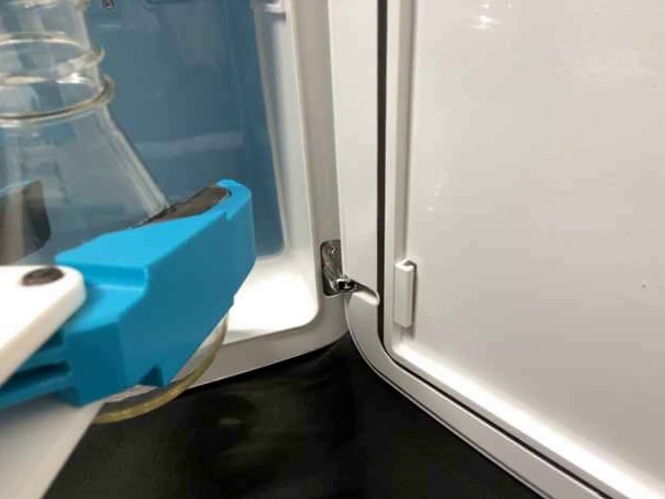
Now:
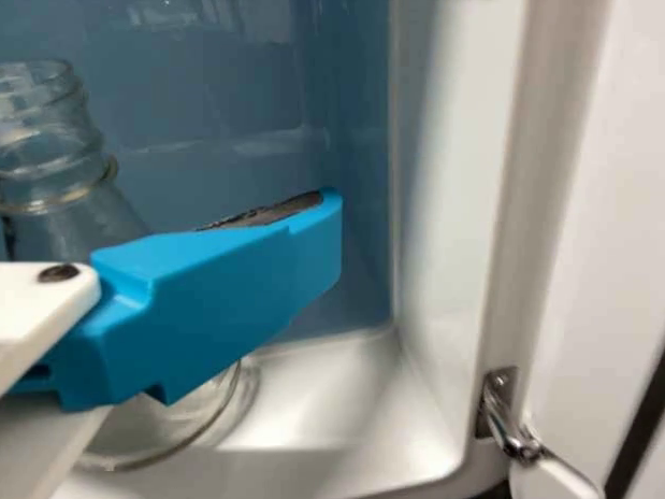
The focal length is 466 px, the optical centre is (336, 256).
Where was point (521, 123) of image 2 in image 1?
[305, 87]
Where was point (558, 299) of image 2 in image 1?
[341, 185]
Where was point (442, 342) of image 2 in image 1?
[302, 237]
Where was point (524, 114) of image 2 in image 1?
[305, 82]
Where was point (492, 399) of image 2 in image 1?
[328, 264]
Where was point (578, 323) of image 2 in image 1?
[349, 195]
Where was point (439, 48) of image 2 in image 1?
[274, 52]
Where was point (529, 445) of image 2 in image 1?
[345, 280]
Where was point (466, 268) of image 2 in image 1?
[301, 178]
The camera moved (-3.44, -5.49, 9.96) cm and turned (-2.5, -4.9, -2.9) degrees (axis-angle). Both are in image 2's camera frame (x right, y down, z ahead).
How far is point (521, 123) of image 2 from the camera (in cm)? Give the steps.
Match in image 1: (305, 87)
Lens distortion: small
Without the rotation = (305, 87) rotated by (2.5, 4.9, 2.9) degrees = (354, 63)
Disparity in x = 354 - 521 = -167 px
Pixels from centre = 354 - 336 = 18 px
Depth = (focal length × move right - pixels from centre × move ahead) / disparity = (466 × (-3.44) - 18 × 9.96) / (-167) = (-1603.04 - 179.28) / (-167) = -1782.32 / (-167) = 10.7 cm
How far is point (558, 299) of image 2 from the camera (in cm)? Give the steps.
Match in image 1: (341, 185)
Lens distortion: small
Without the rotation = (341, 185) rotated by (2.5, 4.9, 2.9) degrees = (385, 165)
Disparity in x = 385 - 558 = -173 px
Pixels from centre = 385 - 336 = 49 px
Depth = (focal length × move right - pixels from centre × move ahead) / disparity = (466 × (-3.44) - 49 × 9.96) / (-173) = (-1603.04 - 488.04) / (-173) = -2091.08 / (-173) = 12.1 cm
